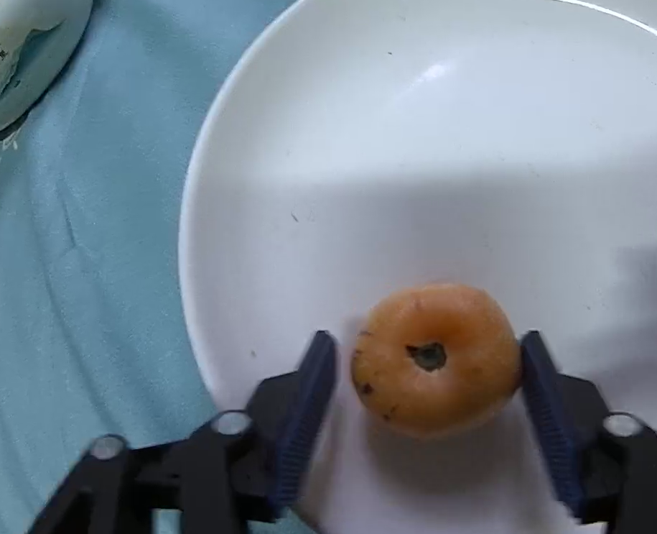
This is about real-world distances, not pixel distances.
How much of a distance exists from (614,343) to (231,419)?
0.403 feet

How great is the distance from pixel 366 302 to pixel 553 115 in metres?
0.102

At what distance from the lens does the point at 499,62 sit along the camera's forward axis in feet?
0.515

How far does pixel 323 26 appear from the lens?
15.1 centimetres

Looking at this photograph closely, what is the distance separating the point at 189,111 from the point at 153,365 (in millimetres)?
106

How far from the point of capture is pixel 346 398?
136 mm

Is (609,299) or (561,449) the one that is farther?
(609,299)

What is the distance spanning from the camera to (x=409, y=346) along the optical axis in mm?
102

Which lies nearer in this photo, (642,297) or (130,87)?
(642,297)

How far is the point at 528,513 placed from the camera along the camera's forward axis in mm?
113

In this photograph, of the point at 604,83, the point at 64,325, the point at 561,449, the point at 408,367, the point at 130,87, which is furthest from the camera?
the point at 130,87

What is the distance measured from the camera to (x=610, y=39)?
144mm

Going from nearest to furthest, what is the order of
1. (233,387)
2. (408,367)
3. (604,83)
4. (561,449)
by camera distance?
(561,449) → (408,367) → (233,387) → (604,83)

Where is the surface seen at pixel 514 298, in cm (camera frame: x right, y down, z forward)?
(6.1, 1.1, 13.7)

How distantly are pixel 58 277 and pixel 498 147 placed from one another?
7.58 inches

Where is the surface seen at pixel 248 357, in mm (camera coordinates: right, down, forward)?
(-24, 27, 129)

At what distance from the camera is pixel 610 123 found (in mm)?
142

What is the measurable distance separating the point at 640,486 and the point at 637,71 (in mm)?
172

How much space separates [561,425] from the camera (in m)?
0.073

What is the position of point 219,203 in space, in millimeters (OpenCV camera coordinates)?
(-36, -20, 140)

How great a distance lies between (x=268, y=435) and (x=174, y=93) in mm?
161

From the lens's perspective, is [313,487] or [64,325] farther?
[64,325]

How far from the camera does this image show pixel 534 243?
5.49 inches
